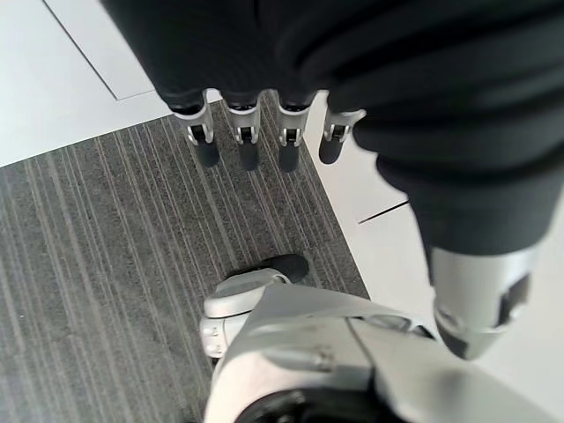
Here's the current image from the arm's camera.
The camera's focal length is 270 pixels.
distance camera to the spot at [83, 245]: 62 centimetres.
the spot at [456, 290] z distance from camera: 7 centimetres.
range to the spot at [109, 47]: 45 centimetres.
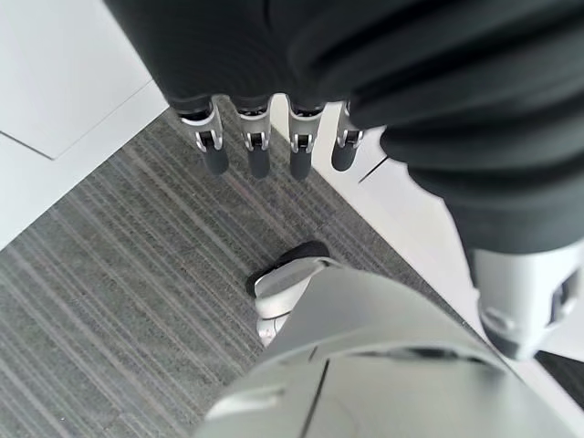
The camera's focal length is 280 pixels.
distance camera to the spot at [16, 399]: 55 centimetres.
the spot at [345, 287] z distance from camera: 18 centimetres.
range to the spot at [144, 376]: 57 centimetres.
